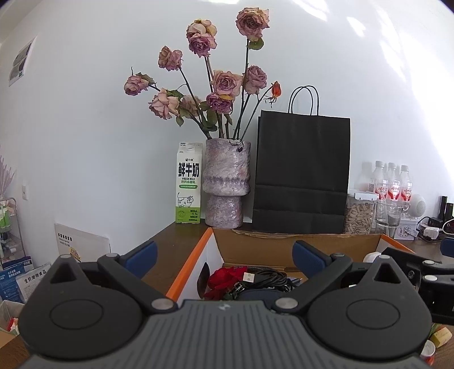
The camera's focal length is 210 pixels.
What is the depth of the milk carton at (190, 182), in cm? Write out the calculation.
Physical size ~ 7.0 cm
Edges: (176, 182), (201, 183)
Size in pixels = sqrt((201 - 176)**2 + (183 - 182)**2) = 25 px
Depth = focal length * physical size / size in pixels = 210 * 7.0 / 25 = 58.8 cm
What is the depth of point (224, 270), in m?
0.234
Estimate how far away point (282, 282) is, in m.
0.222
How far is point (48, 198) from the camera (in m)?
0.826
